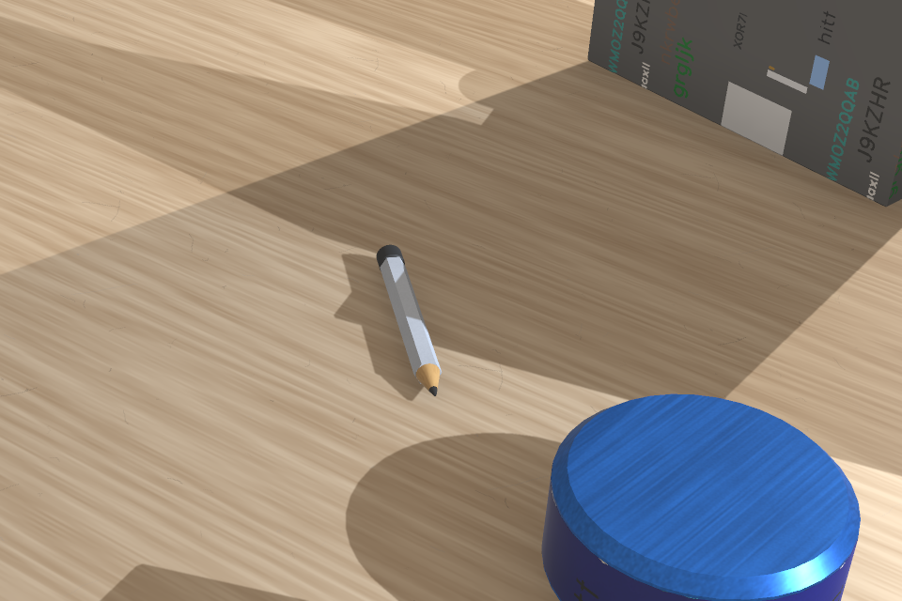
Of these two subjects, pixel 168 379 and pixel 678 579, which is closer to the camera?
pixel 678 579

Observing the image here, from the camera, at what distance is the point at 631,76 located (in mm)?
719

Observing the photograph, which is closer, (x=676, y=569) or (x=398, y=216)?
(x=676, y=569)

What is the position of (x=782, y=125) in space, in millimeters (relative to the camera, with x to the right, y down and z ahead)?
(140, -74, 663)

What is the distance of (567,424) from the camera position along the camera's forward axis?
0.504m

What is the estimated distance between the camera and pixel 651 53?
70.5cm

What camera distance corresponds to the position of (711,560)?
0.404 meters

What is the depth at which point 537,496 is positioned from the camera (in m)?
0.474

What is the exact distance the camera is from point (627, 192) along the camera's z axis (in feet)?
2.081

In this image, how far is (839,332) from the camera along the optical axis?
0.560 meters

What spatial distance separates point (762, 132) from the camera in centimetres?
67.3

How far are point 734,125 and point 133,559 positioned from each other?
1.165 ft

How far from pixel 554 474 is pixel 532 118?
0.281m

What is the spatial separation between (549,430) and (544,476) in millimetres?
23

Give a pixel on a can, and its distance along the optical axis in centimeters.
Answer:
(696,507), 42.1 centimeters

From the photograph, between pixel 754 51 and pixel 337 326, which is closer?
pixel 337 326

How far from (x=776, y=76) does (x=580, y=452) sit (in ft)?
0.909

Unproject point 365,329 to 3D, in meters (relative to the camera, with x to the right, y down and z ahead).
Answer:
(-0.030, 0.010, 0.542)
